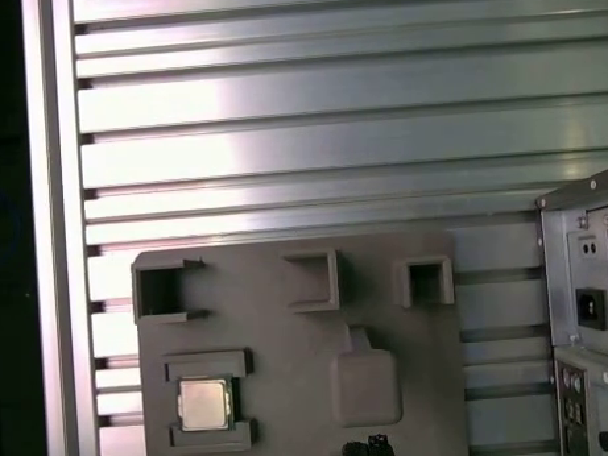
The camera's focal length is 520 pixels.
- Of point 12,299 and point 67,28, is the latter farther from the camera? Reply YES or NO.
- NO
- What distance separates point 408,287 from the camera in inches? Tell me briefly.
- 12 inches from the camera.
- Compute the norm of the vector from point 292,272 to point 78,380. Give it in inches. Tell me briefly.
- 7 inches
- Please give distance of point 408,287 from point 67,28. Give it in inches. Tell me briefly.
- Looks like 12 inches.
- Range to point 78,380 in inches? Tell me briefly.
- Approximately 15 inches.
